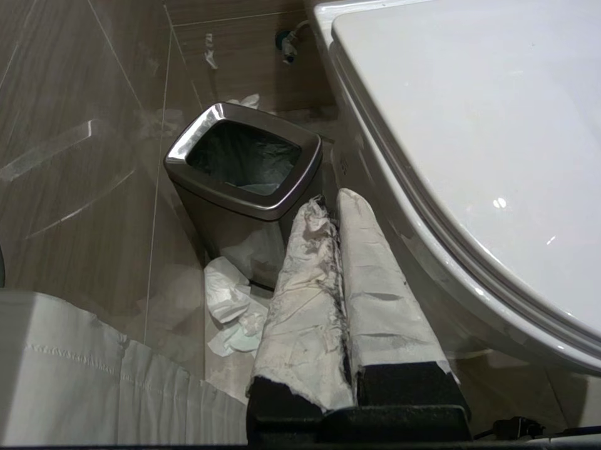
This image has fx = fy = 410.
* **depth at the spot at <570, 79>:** 19 inches.
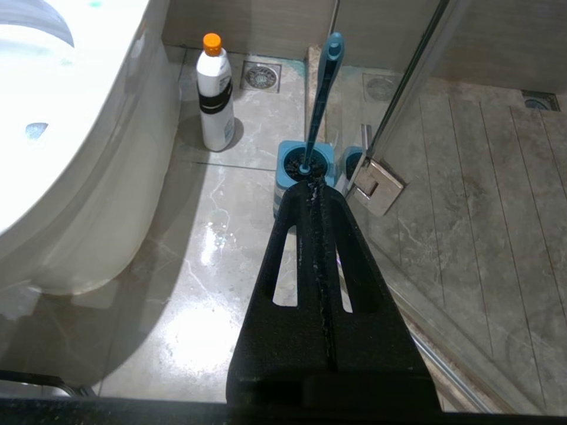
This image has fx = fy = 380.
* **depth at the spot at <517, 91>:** 13 inches.
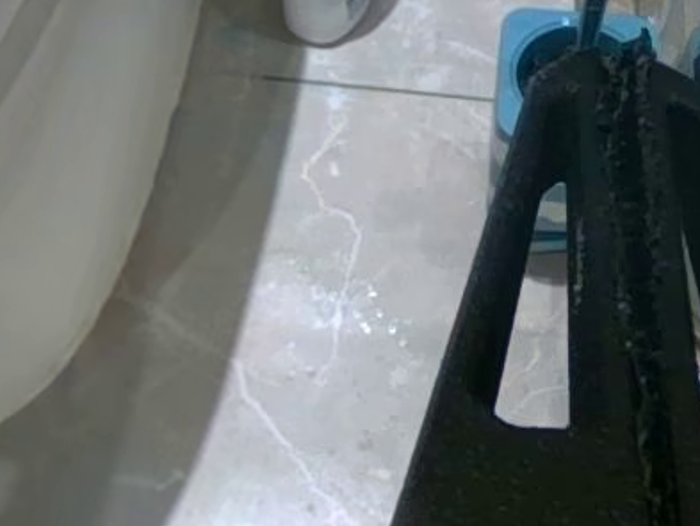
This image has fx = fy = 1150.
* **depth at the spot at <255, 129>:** 35 inches.
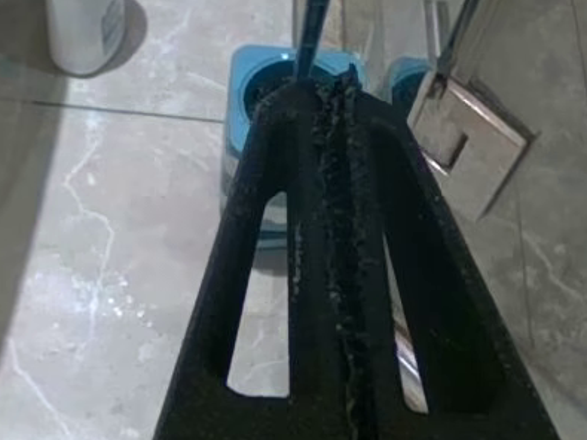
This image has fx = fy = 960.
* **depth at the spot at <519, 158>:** 21 inches.
